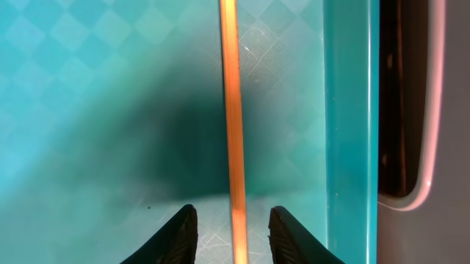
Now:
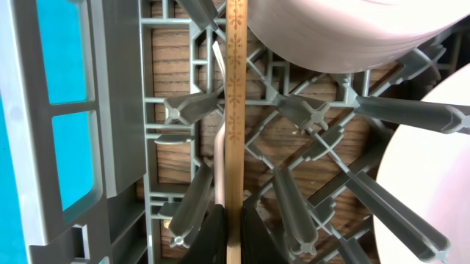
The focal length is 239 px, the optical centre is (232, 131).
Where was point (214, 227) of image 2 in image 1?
on the gripper
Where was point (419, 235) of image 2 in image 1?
out of view
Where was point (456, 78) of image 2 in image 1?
out of view
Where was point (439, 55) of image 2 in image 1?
out of view
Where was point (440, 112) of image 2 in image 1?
out of view
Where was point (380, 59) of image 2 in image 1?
out of view
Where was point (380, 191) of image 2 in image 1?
out of view
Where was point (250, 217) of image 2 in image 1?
on the gripper
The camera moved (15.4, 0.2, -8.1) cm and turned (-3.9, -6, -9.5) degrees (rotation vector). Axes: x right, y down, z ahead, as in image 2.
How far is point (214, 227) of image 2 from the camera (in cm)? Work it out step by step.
Same point in image 1: it moves with the camera, so can't triangulate
Depth ~ 7.3 cm
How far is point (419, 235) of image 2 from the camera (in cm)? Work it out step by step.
Same point in image 1: out of view, so can't triangulate
Depth ~ 10.0 cm
